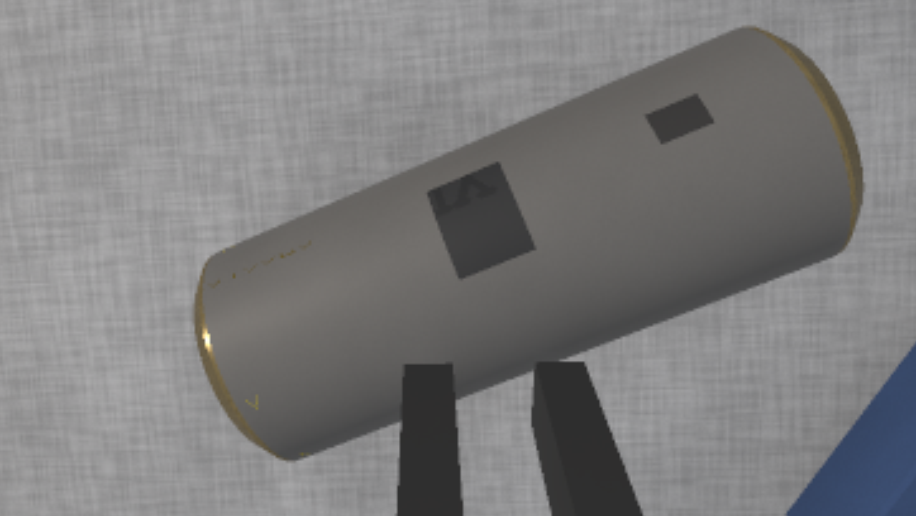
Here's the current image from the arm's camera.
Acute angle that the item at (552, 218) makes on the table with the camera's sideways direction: 23°
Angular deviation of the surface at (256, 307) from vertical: 64°
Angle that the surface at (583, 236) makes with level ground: 0°
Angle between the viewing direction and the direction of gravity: 6°
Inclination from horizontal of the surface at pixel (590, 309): 33°
